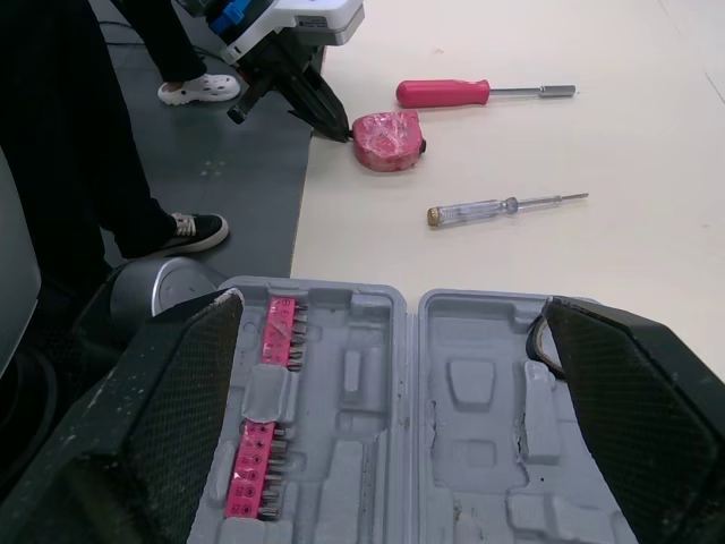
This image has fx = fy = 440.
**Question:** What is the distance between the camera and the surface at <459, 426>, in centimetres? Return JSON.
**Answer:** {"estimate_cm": 24.7}

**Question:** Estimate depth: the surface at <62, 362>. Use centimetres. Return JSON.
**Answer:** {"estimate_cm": 28.0}

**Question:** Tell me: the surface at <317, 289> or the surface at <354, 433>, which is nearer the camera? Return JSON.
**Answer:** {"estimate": "surface at <354, 433>"}

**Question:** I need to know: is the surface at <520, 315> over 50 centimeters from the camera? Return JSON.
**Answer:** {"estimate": false}

